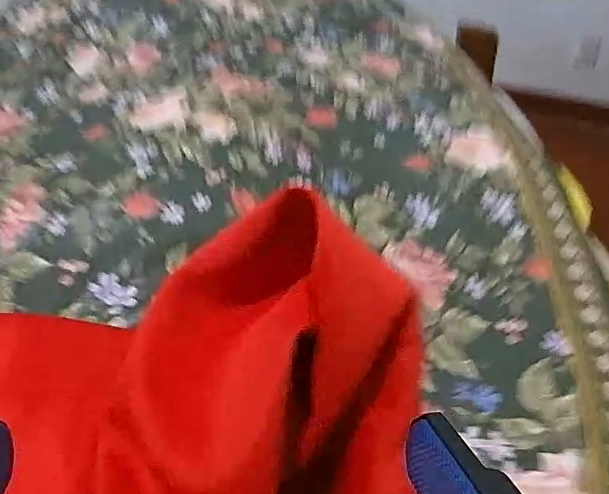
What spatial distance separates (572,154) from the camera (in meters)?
1.388

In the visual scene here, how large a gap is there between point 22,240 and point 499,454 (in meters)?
0.306

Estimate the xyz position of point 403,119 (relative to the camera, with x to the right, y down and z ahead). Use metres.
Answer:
(0.091, -0.112, 0.424)

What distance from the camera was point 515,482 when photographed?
20.7 centimetres

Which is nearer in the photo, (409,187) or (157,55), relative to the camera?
(409,187)

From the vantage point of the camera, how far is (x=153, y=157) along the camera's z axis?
333 millimetres

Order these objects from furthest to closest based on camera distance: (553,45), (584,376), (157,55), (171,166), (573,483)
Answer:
(553,45) > (157,55) > (171,166) > (584,376) > (573,483)

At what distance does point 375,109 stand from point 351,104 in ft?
0.073

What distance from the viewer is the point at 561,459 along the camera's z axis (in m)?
0.213

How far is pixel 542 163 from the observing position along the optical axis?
1.284ft

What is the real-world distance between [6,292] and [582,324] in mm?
361

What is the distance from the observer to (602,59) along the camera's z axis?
136.9 centimetres

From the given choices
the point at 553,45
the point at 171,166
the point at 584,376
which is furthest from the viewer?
the point at 553,45

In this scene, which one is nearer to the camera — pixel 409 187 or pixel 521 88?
pixel 409 187

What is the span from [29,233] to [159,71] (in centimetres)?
26.8

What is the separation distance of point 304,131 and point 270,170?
0.068 meters

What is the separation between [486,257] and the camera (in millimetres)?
320

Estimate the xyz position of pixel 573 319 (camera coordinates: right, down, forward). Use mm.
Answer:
(174, 42, 280)

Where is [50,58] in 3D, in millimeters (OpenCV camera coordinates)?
(-283, -226, 487)

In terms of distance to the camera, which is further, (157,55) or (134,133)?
(157,55)

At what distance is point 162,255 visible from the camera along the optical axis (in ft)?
0.921

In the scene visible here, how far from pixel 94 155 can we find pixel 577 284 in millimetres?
354

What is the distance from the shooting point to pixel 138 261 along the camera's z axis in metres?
0.277
